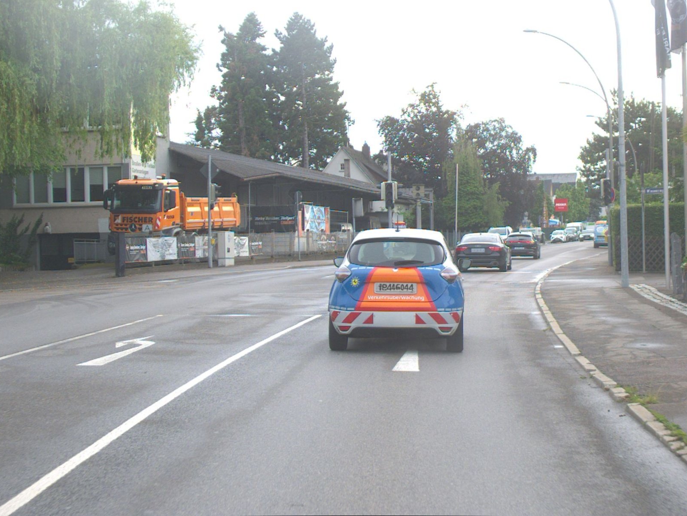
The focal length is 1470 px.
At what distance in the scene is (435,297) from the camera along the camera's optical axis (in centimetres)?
1758

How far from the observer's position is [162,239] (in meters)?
50.6

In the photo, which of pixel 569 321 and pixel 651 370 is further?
pixel 569 321

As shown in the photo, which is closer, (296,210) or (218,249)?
(218,249)

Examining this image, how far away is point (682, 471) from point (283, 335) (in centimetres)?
1132

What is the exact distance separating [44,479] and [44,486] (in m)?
0.26

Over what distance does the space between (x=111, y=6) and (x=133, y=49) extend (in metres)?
1.51

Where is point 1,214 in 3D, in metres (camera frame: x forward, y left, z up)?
(64.94, 15.08, 1.88)

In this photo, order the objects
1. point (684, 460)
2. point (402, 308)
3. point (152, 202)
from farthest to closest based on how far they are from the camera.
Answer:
point (152, 202)
point (402, 308)
point (684, 460)

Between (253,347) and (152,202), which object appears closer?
(253,347)

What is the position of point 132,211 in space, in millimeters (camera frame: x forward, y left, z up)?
(56237, 8078, 1753)

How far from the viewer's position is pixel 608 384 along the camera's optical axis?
14.4 metres

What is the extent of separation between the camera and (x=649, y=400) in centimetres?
1254

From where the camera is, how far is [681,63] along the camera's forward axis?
3228 cm

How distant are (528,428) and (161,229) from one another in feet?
133

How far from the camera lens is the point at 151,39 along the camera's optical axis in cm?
4822

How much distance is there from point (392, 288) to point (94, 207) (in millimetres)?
47799

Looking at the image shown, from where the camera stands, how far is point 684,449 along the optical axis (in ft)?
32.8

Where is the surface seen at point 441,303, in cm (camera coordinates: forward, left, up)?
(1751, -117, -53)

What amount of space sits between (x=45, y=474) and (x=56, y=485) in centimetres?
35

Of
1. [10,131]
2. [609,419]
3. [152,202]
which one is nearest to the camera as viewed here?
[609,419]

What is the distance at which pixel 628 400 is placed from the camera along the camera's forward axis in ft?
41.9

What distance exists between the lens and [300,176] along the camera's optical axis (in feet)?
255
